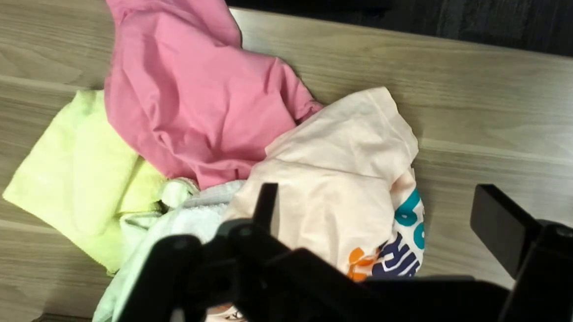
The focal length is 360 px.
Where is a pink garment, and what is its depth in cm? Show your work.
Location: (205, 98)
Edges: (116, 131), (239, 30)
Span in pixels = √((239 - 116)² + (131 - 30)²) = 159 px
Real span ≈ 15.9 cm
Distance = focal length × real span / span in pixels = 360 × 15.9 / 159 = 36.0 cm
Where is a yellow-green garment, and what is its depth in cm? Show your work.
Location: (84, 181)
Edges: (41, 136), (147, 211)
Span in pixels = √((147 - 41)² + (211 - 136)²) = 130 px
Real span ≈ 14.2 cm
Distance = focal length × real span / span in pixels = 360 × 14.2 / 130 = 39.3 cm
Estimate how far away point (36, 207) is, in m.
0.415
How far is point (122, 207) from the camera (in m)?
0.397
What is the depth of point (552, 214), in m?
0.411
